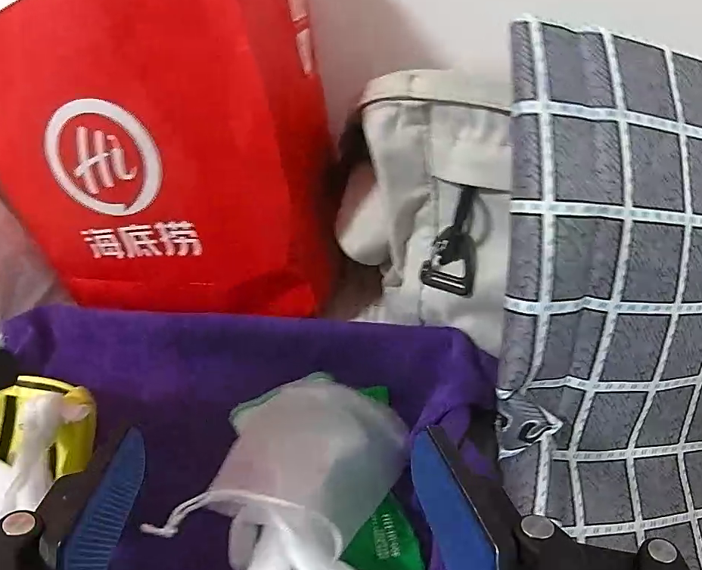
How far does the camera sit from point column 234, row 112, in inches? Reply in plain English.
Point column 234, row 112 is at a depth of 9.0 inches.

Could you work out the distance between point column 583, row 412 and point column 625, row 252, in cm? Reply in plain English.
The straight-line distance between point column 583, row 412 and point column 625, row 252 is 8.4 centimetres.

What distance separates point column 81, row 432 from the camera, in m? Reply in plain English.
From where the picture was taken, point column 81, row 432 is about 0.239 metres away.

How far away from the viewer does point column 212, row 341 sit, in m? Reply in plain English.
Looking through the camera, point column 212, row 341 is about 0.307 metres away.

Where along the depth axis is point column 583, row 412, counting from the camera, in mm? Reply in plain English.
Seen from the camera, point column 583, row 412 lies at a depth of 213 millimetres.

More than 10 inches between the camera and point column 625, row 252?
no

